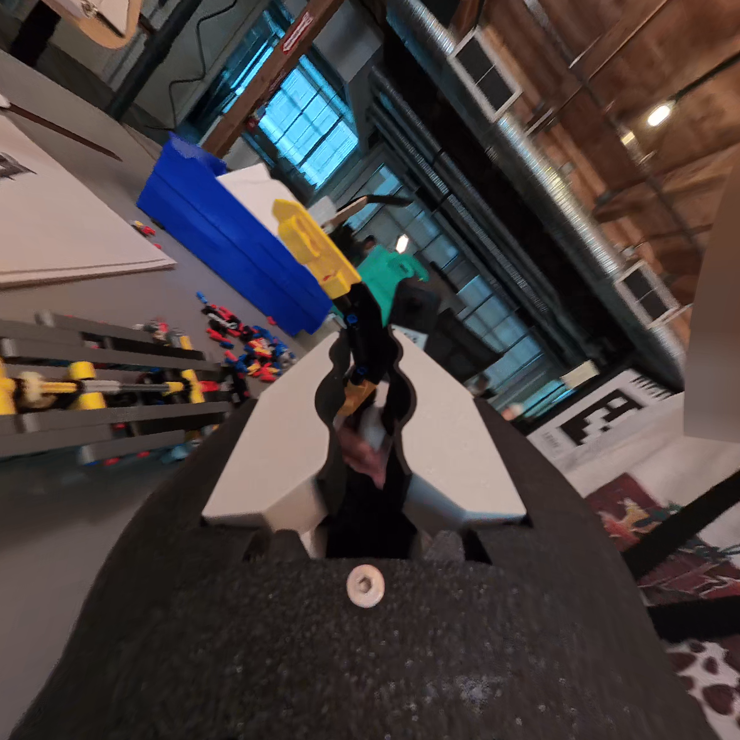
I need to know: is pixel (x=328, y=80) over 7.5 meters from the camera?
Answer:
No.
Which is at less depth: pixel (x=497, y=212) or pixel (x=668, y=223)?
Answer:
Pixel (x=668, y=223).
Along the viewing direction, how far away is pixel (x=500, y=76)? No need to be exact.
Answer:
2.8 meters.
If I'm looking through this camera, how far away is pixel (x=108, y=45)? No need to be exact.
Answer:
0.3 meters.
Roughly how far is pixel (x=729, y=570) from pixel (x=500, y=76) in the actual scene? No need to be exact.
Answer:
3.9 meters.
